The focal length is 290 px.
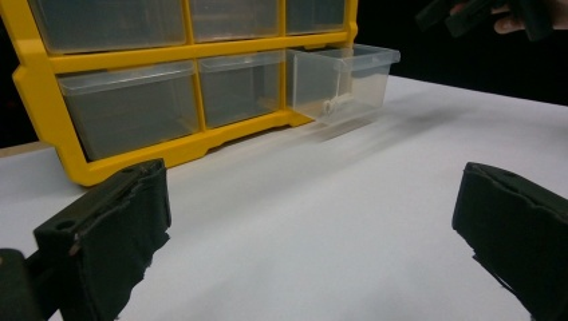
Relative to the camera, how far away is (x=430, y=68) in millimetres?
829

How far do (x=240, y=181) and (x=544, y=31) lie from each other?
1.300 ft

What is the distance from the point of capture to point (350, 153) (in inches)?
13.61

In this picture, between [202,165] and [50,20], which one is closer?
[50,20]

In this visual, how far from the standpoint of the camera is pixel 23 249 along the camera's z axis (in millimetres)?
211

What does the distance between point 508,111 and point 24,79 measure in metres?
0.62

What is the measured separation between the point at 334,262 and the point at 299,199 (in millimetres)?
76

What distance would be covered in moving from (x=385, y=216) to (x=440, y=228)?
0.04m

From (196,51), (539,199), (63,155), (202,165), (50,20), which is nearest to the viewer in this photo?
(539,199)

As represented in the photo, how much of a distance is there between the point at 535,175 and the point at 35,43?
46.6cm

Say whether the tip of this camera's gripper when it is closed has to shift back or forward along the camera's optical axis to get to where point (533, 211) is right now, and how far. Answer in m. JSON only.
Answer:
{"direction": "back", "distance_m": 0.046}

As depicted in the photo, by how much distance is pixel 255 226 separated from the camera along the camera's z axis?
0.762ft

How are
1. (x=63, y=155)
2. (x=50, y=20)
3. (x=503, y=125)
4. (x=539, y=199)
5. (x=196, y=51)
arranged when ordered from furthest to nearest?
(x=503, y=125), (x=196, y=51), (x=63, y=155), (x=50, y=20), (x=539, y=199)

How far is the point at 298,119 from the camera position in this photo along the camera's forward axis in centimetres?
41.7

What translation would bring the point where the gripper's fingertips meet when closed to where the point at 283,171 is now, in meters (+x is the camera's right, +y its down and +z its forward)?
(-0.010, 0.004, 0.195)

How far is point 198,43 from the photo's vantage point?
0.30 m

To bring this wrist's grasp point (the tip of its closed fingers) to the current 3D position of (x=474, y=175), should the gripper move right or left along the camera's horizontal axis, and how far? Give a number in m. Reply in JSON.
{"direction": "right", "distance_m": 0.045}

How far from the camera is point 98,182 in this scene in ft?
0.91

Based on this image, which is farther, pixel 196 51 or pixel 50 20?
pixel 196 51

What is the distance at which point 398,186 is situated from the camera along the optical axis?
281 mm

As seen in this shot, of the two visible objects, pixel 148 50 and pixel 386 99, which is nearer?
pixel 148 50

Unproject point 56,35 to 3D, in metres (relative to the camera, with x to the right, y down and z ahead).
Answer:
(-0.180, -0.100, 0.229)

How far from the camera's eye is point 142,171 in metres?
0.08

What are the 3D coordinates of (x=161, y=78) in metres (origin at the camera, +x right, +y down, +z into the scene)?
(-0.119, -0.080, 0.282)

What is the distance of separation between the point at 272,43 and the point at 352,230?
0.795ft

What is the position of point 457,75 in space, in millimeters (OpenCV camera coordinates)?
(467, -230, 779)

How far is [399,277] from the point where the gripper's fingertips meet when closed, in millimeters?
120
